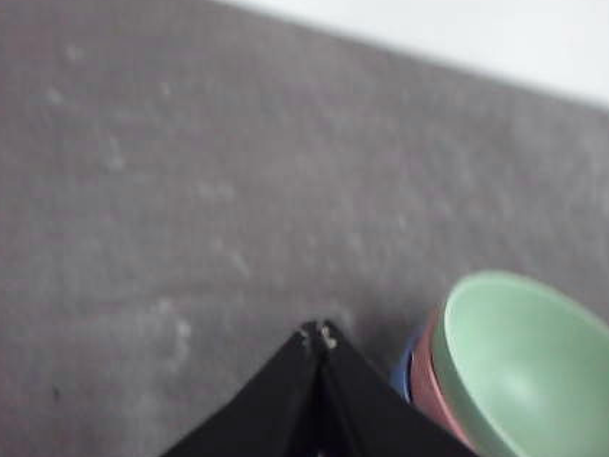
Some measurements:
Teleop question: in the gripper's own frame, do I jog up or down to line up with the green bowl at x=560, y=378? To aim directly at the green bowl at x=560, y=378, the end effector must shift, in its own frame, down.
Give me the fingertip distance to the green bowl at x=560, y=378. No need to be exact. The green bowl at x=560, y=378 sits 33 cm from the gripper's fingertips.
